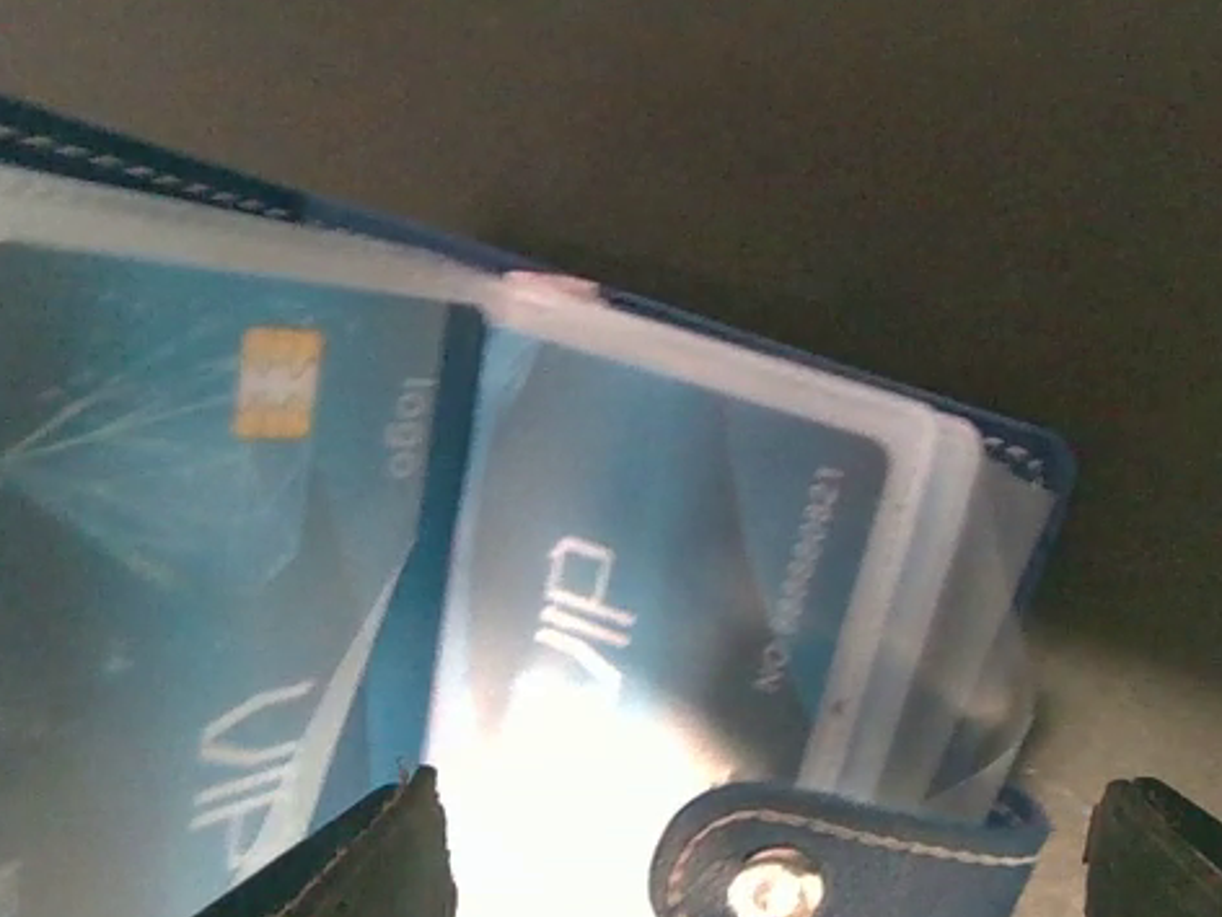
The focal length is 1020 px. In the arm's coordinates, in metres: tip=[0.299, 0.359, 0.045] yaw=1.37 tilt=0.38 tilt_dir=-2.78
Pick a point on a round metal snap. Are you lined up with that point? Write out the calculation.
Round metal snap: at (777, 892)
Spot straight below the gripper: (784, 802)
Gap right in the picture: about -0.001 m
Gap up in the picture: about -0.009 m
Picture right, in the arm's axes = (cos(yaw), sin(yaw)) = (cos(1.37), sin(1.37)) = (0.199, 0.980)
Picture up, in the arm's axes = (-sin(yaw), cos(yaw)) = (-0.980, 0.199)
Move = gap right * picture right + gap up * picture up = -0.001 * (0.199, 0.980) + (-0.009) * (-0.980, 0.199) = (0.009, -0.003) m
Target = tip + move = (0.299, 0.359) + (0.009, -0.003) = (0.308, 0.356) m
Distance to move = sqrt(0.009^2 + (-0.003)^2) = 0.009 m
Lined up (within 0.02 m)? 0.009 < 0.02, so yes
